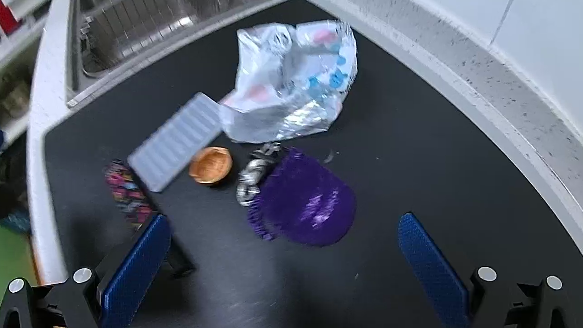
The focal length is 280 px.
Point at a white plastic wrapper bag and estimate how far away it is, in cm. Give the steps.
Position in the image: (296, 75)
Edge pixels: (235, 84), (354, 78)
Size in pixels = √((354 − 235)² + (84 − 78)²) = 119 px
Physical size ≈ 10.3 cm
Distance from the camera = focal length × physical size ÷ size in pixels = 280 × 10.3 ÷ 119 = 24.2 cm
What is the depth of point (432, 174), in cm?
23.4
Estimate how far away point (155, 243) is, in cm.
8.8
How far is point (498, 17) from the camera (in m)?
0.215
